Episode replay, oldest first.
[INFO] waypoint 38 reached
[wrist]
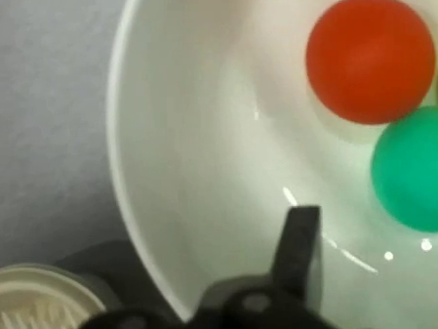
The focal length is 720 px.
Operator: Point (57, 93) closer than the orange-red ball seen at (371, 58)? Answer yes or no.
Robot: no
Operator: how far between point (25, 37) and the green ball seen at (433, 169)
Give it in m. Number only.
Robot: 0.156
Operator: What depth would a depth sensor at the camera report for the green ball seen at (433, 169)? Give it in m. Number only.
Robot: 0.207
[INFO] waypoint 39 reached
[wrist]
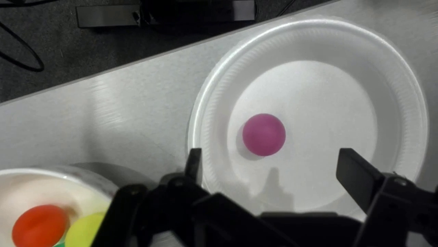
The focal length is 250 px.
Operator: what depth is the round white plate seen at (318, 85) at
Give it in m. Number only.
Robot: 0.252
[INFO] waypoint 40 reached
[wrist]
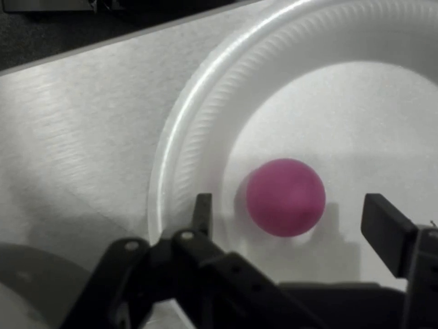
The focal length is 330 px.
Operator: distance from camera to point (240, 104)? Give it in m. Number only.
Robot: 0.176
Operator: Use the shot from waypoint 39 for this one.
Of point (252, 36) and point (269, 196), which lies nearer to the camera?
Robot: point (252, 36)
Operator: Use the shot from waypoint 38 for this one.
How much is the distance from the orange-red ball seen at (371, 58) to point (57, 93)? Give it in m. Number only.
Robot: 0.127
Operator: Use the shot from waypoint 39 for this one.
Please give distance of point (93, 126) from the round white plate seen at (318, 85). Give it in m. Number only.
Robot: 0.230
